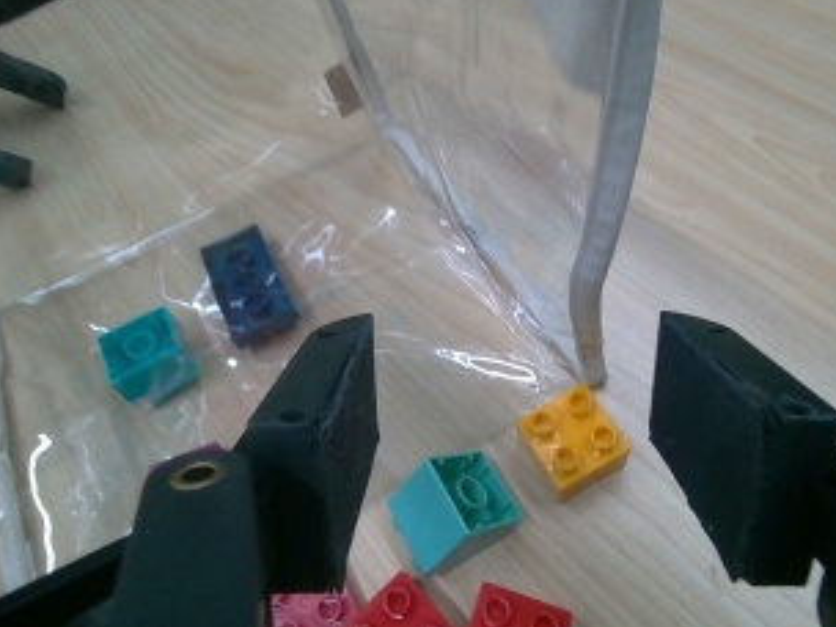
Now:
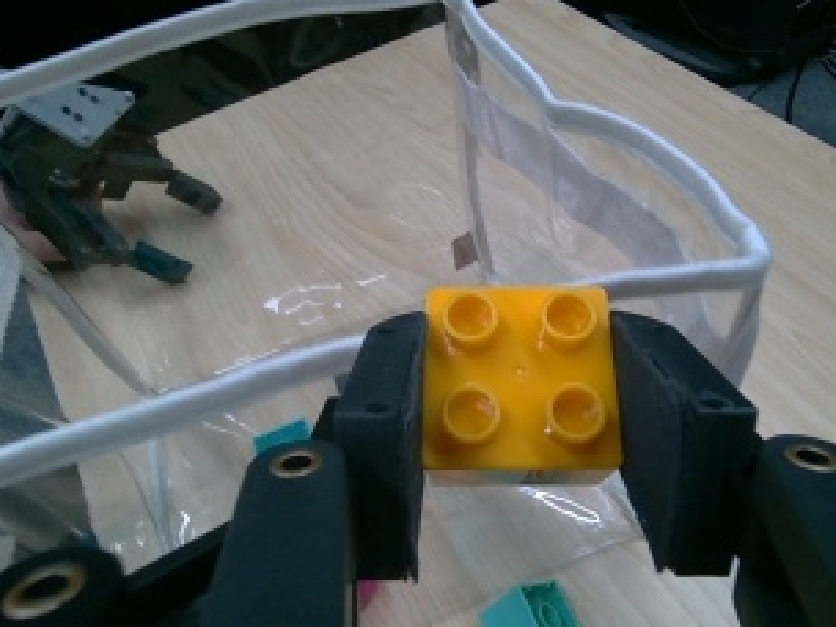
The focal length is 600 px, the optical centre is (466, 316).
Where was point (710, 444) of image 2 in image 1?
on the gripper
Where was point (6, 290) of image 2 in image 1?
out of view
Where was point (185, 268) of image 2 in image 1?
[22, 165]
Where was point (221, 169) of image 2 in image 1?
[71, 57]
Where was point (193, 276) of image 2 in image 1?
[39, 176]
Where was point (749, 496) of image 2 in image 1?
on the gripper
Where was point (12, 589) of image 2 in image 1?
on the gripper
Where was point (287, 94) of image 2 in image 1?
out of view
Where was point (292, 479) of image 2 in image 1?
on the gripper
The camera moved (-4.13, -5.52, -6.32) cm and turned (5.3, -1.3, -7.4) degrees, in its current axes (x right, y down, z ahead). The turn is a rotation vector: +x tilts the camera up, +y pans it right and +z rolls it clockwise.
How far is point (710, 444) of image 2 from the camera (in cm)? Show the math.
Same point in image 1: it moves with the camera, so can't triangulate
Depth by eye ≈ 7.2 cm
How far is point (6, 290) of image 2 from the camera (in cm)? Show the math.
Same point in image 1: out of view, so can't triangulate
Depth by eye ≈ 24.3 cm
